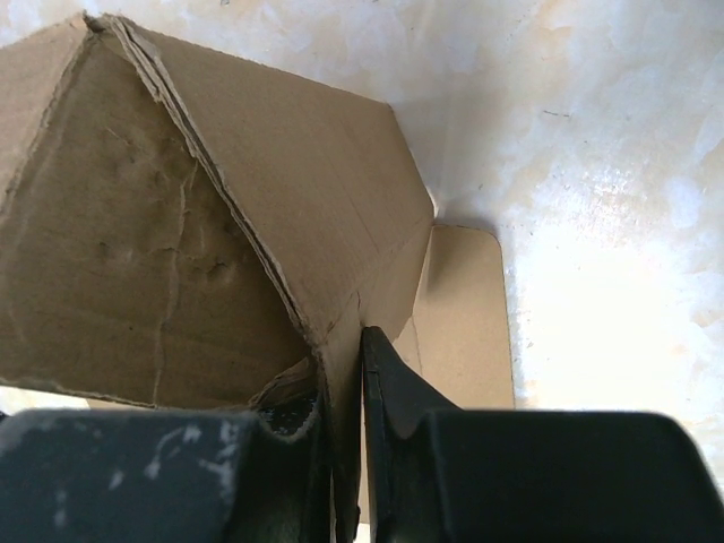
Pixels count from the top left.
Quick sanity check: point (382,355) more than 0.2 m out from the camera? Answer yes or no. No.
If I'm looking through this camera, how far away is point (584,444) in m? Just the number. 0.032
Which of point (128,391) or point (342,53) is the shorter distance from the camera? point (128,391)
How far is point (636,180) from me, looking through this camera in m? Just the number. 0.212
